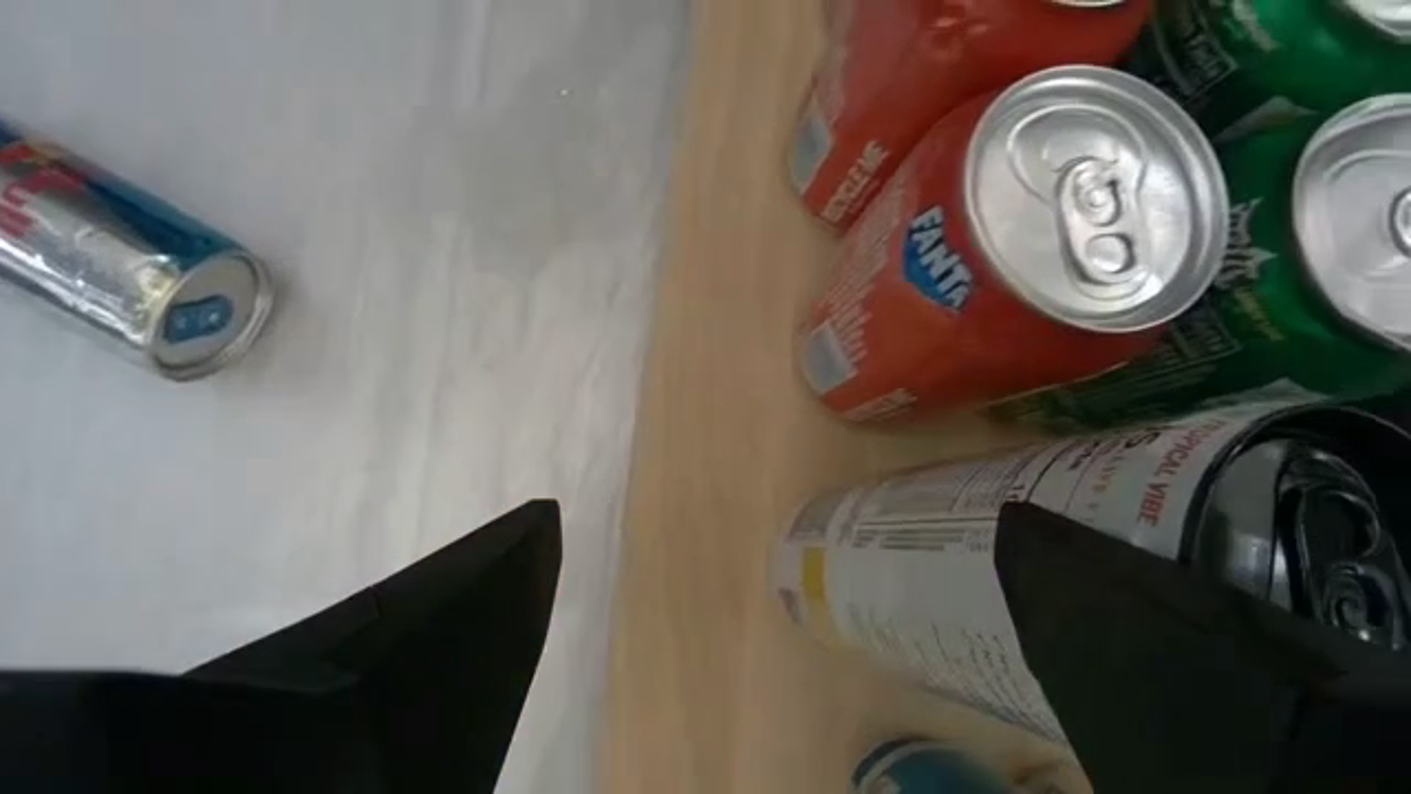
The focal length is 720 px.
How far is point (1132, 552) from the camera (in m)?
0.08
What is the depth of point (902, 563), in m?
0.15
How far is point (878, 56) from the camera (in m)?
0.17
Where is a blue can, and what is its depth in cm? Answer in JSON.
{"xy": [909, 762], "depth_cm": 21.3}
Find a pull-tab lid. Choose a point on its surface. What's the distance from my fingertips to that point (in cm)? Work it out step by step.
Where the fingertips would meet: pixel (778, 529), depth ~ 11.0 cm
Pull-tab lid: pixel (1094, 179), depth ~ 13.9 cm
Ahead = object depth - fingertip depth = 13.9 - 11.0 = 2.9 cm
Right of the fingertips ~ 6.5 cm
Down from the fingertips ~ -6.3 cm
Straight-line distance = sqrt(ahead**2 + right**2 + down**2) = sqrt(2.9**2 + 6.5**2 + (-6.3)**2) = 9.5 cm
